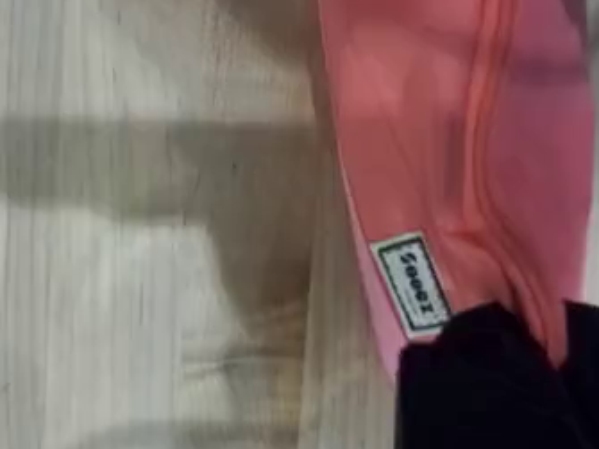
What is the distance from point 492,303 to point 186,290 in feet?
0.387

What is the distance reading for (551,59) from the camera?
0.176 meters

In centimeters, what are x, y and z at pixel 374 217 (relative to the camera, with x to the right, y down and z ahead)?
(2.4, -0.2, 20.3)

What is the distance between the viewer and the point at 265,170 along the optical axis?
0.816 ft

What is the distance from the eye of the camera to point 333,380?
254 mm

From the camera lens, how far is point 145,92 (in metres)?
0.243

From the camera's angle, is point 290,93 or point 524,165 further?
point 290,93

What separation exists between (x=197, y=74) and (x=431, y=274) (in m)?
0.114

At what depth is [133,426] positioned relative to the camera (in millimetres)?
243

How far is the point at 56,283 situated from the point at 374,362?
0.120 m

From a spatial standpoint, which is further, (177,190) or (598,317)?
(177,190)

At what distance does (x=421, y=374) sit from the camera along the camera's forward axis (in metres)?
0.150

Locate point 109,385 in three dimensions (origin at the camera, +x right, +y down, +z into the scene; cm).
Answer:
(-6.8, 5.8, 24.2)

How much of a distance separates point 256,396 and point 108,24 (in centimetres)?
14.3

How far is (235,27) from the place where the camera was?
0.810ft

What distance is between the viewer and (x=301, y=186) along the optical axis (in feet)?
0.823

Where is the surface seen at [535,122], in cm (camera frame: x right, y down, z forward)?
(6.5, -2.8, 17.6)

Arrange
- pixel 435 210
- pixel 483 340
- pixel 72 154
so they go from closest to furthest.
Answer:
pixel 483 340, pixel 435 210, pixel 72 154

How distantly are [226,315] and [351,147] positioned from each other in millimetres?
86

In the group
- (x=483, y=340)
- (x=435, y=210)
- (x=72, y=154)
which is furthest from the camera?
(x=72, y=154)

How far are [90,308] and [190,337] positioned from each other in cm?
3.6

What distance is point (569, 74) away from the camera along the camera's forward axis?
7.04 inches

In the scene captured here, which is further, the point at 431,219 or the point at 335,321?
the point at 335,321
